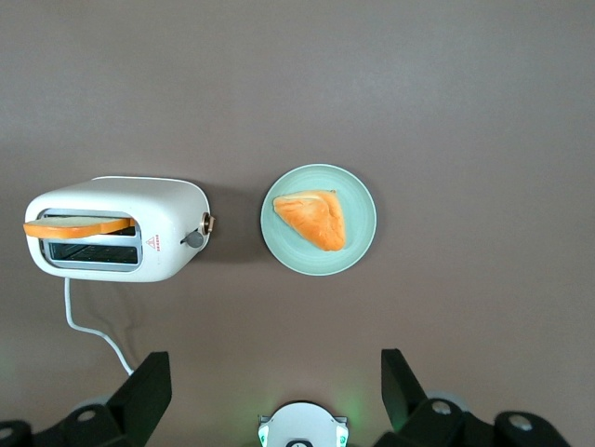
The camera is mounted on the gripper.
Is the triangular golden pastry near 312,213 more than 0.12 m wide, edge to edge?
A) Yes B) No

B)

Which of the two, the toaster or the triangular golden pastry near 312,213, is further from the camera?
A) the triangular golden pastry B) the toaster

A)

